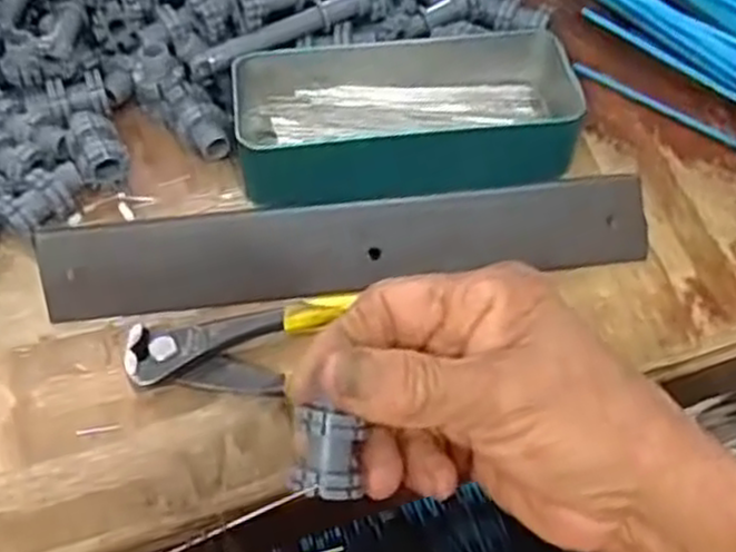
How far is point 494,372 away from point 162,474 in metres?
0.134

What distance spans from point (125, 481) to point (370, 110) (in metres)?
0.209

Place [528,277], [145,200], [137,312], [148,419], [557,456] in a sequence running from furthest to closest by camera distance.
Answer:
[145,200]
[137,312]
[148,419]
[528,277]
[557,456]

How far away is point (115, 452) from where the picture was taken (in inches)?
11.85

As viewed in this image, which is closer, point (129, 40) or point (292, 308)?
point (292, 308)

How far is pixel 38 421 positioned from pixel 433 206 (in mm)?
179

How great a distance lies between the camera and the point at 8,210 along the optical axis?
34.6cm

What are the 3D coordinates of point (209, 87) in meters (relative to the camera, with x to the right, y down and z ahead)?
(-0.077, -0.092, 0.403)

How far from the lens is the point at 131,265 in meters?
0.340

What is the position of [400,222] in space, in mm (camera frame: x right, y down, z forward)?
(13, -22, 344)

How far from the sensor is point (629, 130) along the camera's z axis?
0.409 metres

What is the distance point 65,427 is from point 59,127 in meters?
0.151

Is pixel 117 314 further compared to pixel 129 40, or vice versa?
pixel 129 40

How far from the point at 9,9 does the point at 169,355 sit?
215 mm

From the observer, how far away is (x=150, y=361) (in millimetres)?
313

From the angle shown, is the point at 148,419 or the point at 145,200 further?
the point at 145,200

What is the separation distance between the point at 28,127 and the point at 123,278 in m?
0.098

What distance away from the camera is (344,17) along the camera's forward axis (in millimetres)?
394

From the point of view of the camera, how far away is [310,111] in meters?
0.402

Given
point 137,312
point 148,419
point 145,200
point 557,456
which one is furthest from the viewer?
point 145,200

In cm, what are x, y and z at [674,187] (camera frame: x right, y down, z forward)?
(14.0, -4.0, 38.5)

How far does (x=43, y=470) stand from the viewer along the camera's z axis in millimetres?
296

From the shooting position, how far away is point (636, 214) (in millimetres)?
355
